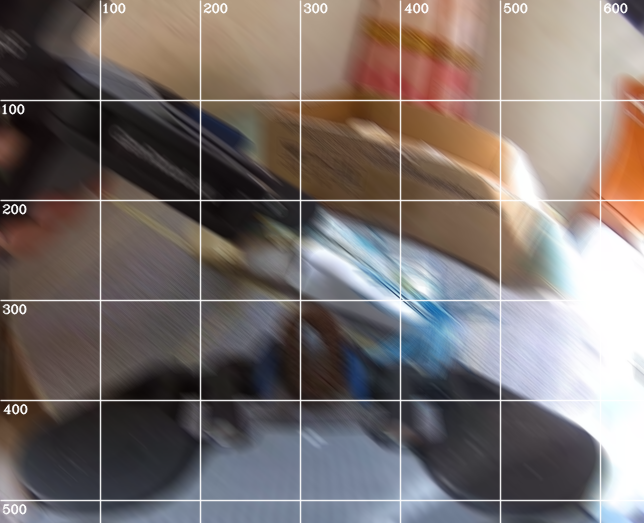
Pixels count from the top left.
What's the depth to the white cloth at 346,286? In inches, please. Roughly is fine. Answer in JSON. {"answer_in": 7}
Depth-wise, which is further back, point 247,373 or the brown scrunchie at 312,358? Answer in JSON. {"answer": "brown scrunchie at 312,358"}
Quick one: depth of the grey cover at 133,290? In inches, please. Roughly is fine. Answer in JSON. {"answer_in": 7}
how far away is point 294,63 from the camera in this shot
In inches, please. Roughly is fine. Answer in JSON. {"answer_in": 20}
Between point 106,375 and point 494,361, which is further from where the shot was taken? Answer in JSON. {"answer": "point 494,361"}
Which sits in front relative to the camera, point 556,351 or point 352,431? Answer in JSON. {"answer": "point 352,431"}
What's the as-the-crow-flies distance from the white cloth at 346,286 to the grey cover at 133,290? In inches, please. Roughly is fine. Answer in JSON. {"answer_in": 6}
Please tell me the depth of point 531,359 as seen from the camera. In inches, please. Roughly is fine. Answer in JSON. {"answer_in": 7}
